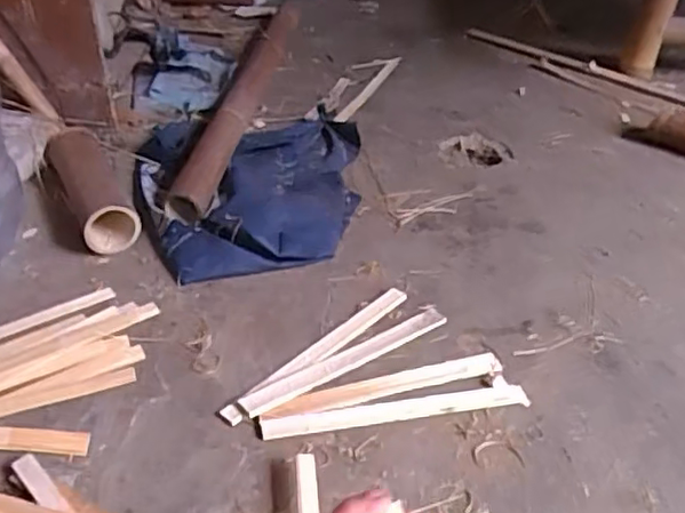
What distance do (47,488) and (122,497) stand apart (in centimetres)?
7.6

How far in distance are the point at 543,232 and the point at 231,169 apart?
52.6 cm

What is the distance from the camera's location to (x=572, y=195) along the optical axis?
1.157 meters

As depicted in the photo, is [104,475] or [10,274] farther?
[10,274]

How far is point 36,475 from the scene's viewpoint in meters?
0.719

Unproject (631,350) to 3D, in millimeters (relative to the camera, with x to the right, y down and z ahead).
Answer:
(351, 112, 895)

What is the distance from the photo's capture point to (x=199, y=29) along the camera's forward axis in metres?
1.887

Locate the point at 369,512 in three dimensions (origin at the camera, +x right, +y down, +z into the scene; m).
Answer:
(0.014, 0.139, 0.396)

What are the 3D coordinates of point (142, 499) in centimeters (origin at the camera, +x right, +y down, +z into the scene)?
(-20.4, 24.7, 72.3)

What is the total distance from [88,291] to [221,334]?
20.8cm

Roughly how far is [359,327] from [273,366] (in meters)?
0.123

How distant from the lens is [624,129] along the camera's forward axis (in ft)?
4.446

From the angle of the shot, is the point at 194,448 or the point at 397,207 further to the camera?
the point at 397,207

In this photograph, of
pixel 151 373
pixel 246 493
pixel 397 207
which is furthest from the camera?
pixel 397 207

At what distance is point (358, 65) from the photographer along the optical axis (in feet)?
5.310

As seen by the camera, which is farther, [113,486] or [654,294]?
[654,294]

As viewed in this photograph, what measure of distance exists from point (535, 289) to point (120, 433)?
22.41 inches

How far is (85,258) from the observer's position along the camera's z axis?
104.3 cm

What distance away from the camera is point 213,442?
2.536 feet

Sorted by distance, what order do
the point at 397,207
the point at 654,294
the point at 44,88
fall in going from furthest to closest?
the point at 44,88 > the point at 397,207 > the point at 654,294

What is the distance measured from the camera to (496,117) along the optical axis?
4.413 ft

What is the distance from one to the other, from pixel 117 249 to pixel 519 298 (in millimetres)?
585

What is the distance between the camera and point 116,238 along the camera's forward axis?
3.455 ft
